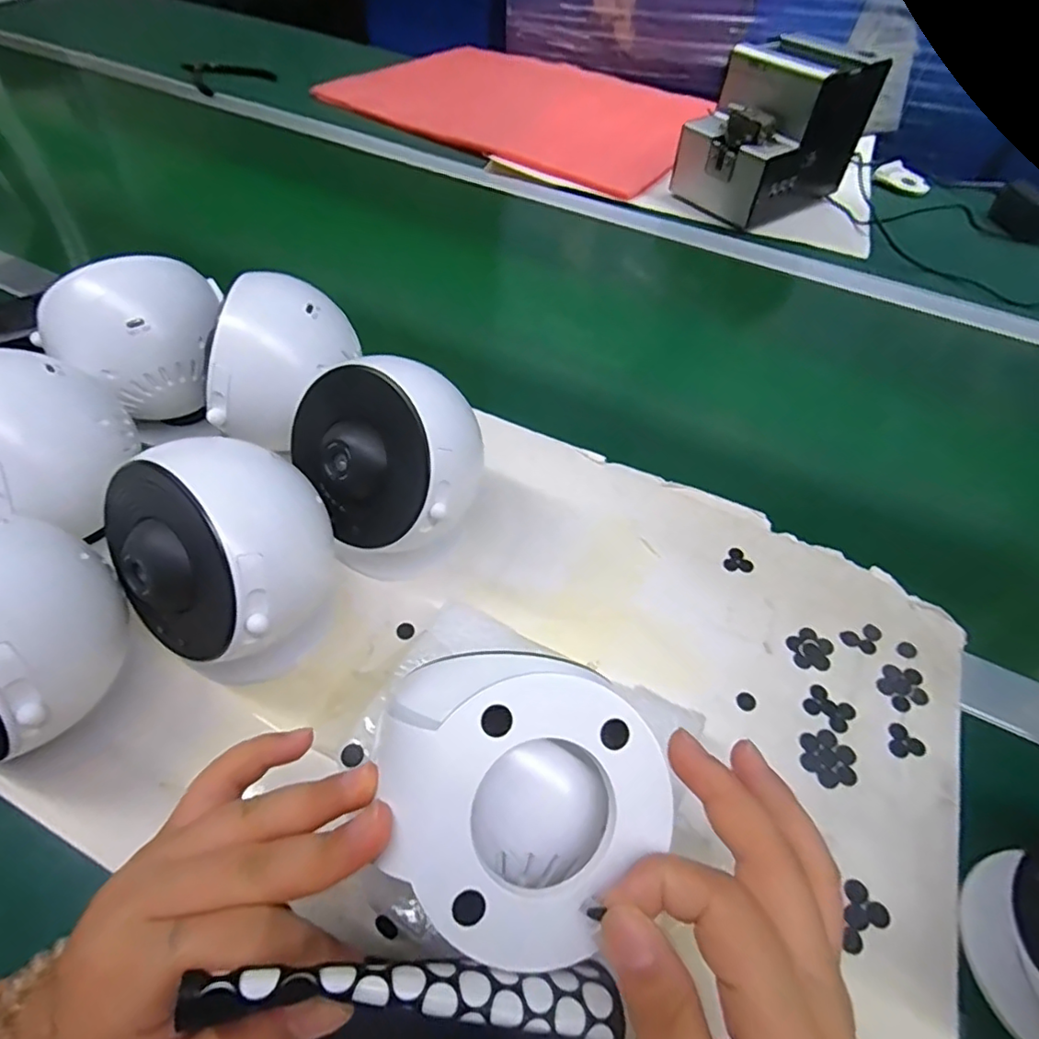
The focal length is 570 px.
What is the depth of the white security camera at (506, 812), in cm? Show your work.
Endpoints: (522, 652), (522, 971)
True span ≈ 12.3 cm
Apparent span = 971 - 652 = 319 px
Depth = focal length · true span / apparent span = 570 · 12.3 / 319 = 22.0 cm
